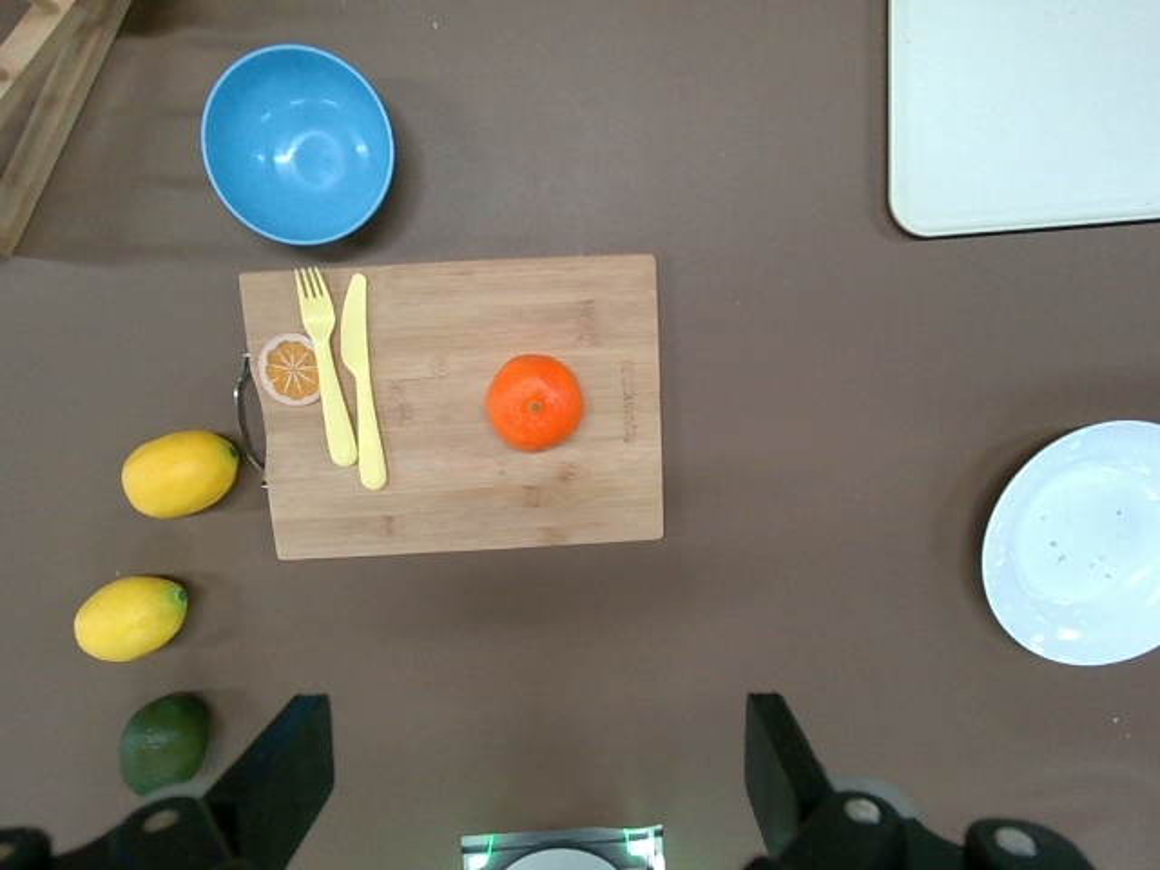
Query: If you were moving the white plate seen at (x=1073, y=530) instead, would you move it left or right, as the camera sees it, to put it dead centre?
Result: left
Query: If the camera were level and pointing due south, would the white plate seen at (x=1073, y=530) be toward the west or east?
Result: west
